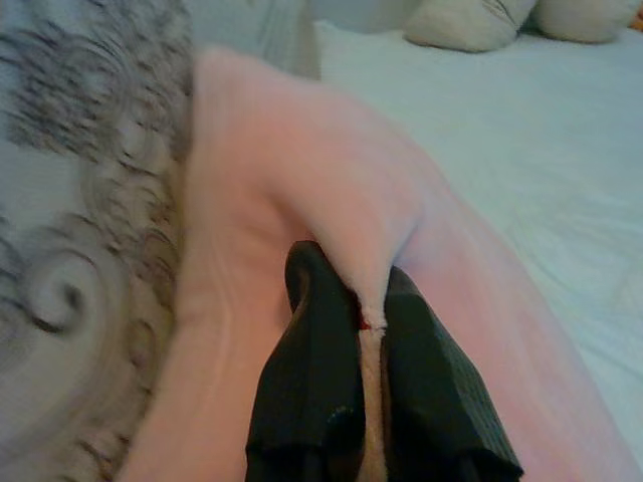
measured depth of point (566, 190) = 50.8 cm
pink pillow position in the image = (332, 201)
